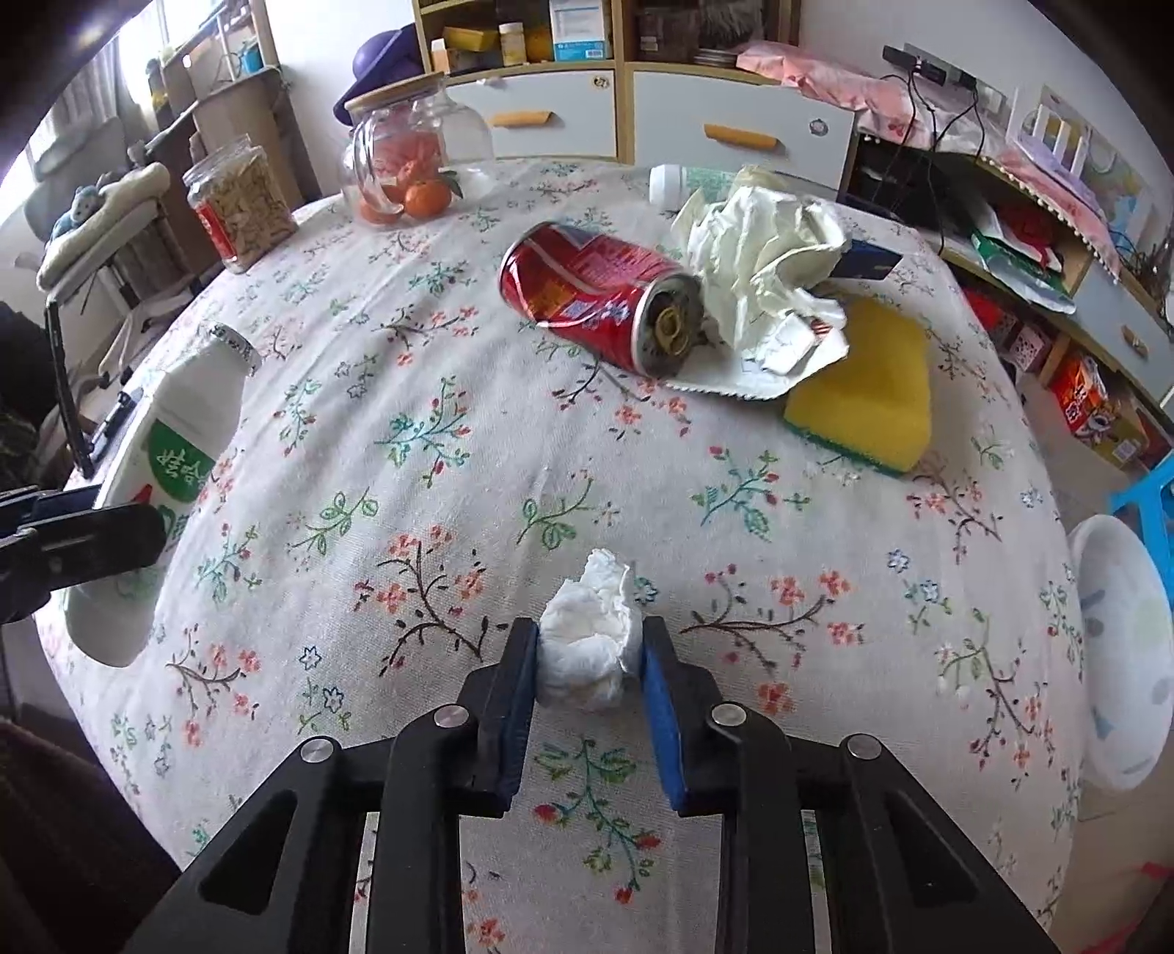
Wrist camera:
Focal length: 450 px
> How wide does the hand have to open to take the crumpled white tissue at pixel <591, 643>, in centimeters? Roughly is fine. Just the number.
3
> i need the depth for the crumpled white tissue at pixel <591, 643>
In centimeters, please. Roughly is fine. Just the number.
11
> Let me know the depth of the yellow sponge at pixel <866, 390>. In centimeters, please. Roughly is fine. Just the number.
14
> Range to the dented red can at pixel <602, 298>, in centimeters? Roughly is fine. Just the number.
17
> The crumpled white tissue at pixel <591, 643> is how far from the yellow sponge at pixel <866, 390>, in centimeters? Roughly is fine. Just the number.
13
